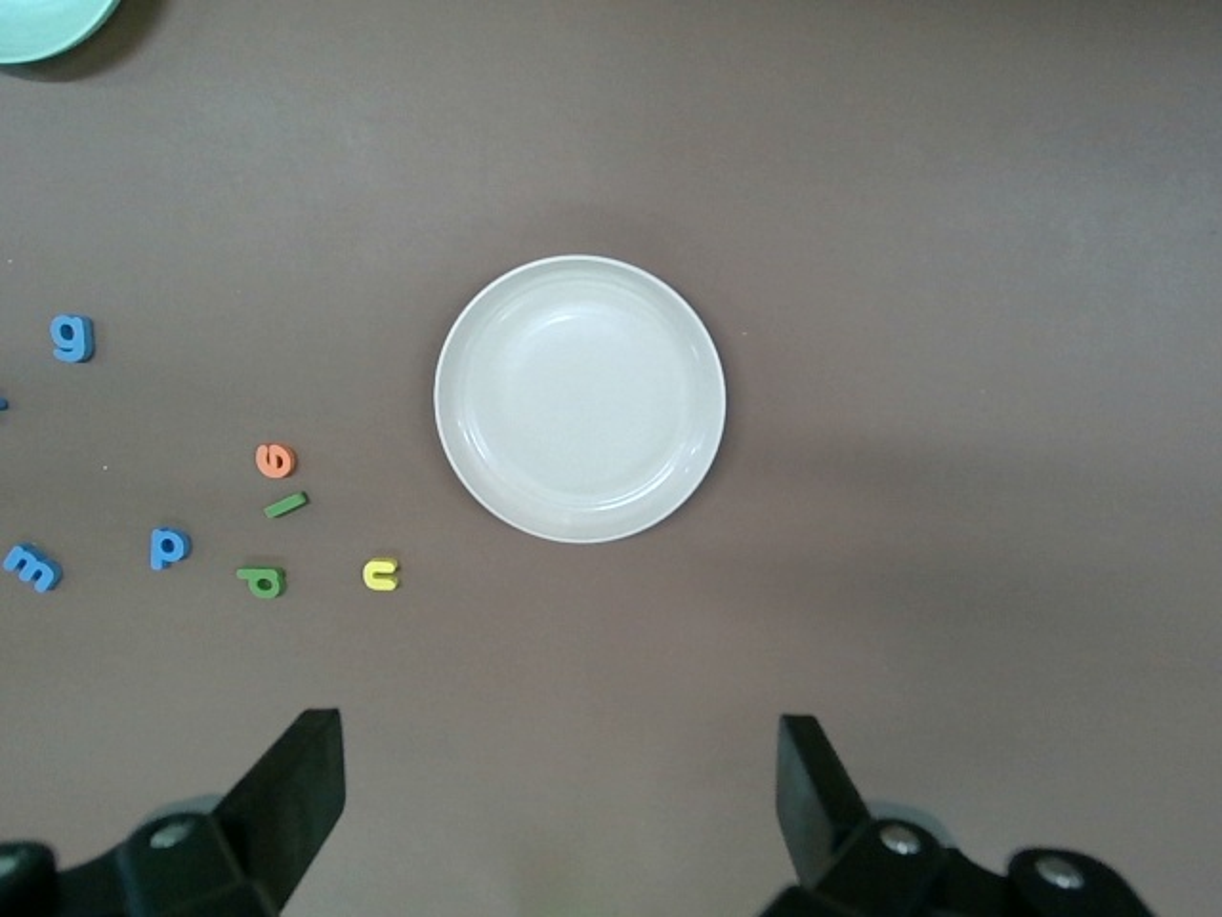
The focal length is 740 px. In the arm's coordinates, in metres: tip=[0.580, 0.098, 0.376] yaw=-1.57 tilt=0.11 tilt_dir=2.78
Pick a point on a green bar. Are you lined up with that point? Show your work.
Green bar: pixel (294, 501)
Going straight down, the gripper lands at: (614, 433)
Error right in the picture ≈ -0.239 m
Error up in the picture ≈ -0.050 m
Picture right, in the arm's axes = (cos(yaw), sin(yaw)) = (cos(-1.57), sin(-1.57)) = (0.001, -1.000)
Picture up, in the arm's axes = (-sin(yaw), cos(yaw)) = (1.000, 0.001)
Move = error right × picture right + error up × picture up = -0.239 × (0.001, -1.000) + (-0.050) × (1.000, 0.001) = (-0.050, 0.239) m
New position = tip + move = (0.580, 0.098) + (-0.050, 0.239) = (0.530, 0.337) m
Distance to move = √((-0.050)² + 0.239²) = 0.244 m
Lined up (within 0.02 m)? 0.244 ≥ 0.02, so no
